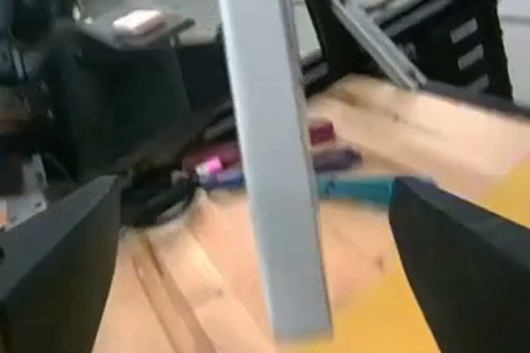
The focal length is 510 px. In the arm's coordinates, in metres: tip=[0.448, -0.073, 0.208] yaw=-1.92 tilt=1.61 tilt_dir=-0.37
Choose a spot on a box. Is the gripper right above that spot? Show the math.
Box: pixel (262, 121)
Going straight down, the gripper lands: below the picture
Error right in the picture ≈ 0.007 m
Error up in the picture ≈ -0.011 m, ignoring height (the point only appears above the landing spot because of the viewpoint)
Picture right, in the arm's axes = (cos(yaw), sin(yaw)) = (cos(-1.92), sin(-1.92)) = (-0.342, -0.940)
Picture up, in the arm's axes = (-sin(yaw), cos(yaw)) = (0.940, -0.342)
Move = error right × picture right + error up × picture up = 0.007 × (-0.342, -0.940) + (-0.011) × (0.940, -0.342) = (-0.013, -0.003) m
Target = tip + move = (0.448, -0.073) + (-0.013, -0.003) = (0.435, -0.076) m
Distance to move = √((-0.013)² + (-0.003)²) = 0.013 m
Lined up (within 0.02 m)? 0.013 < 0.02, so yes
